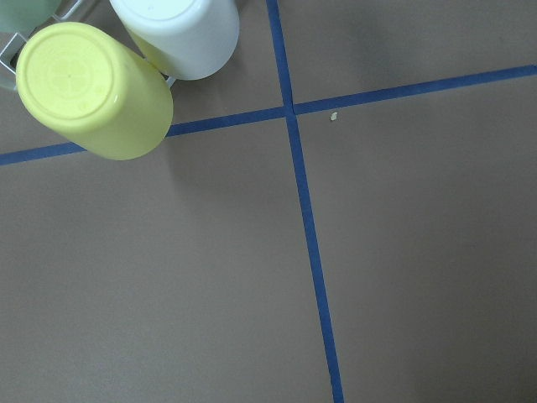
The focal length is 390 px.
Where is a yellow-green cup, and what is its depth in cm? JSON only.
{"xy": [82, 84], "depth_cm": 19.9}
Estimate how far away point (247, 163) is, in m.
0.361
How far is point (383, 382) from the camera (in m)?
0.374
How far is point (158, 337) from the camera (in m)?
0.366
